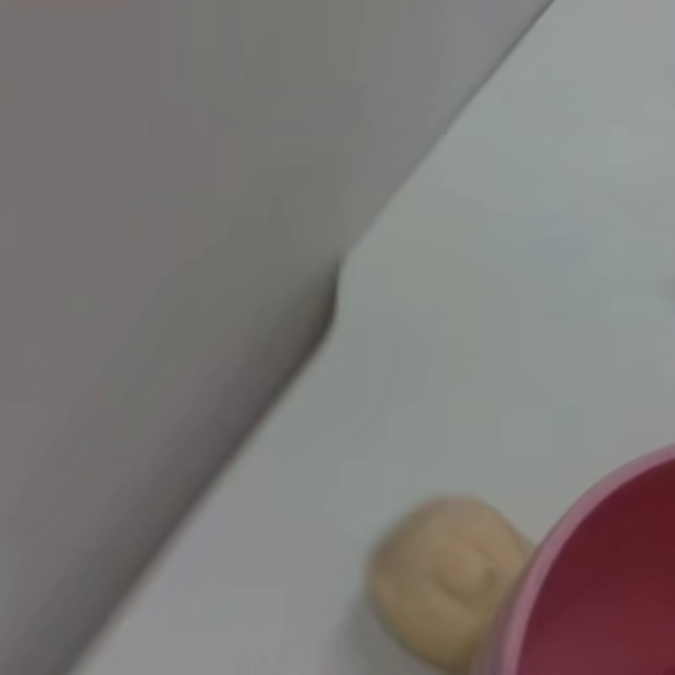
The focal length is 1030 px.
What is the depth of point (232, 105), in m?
0.432
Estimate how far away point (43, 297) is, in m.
0.391
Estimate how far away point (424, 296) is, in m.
0.479
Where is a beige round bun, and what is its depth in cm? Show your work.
Position in the image: (446, 571)
Edges: (399, 643), (484, 501)
Size in pixels = √((484 - 399)² + (643 - 501)²) = 165 px
Real size ≈ 5.7 cm
Depth = focal length · real size / size in pixels = 1030 · 5.7 / 165 = 35.6 cm
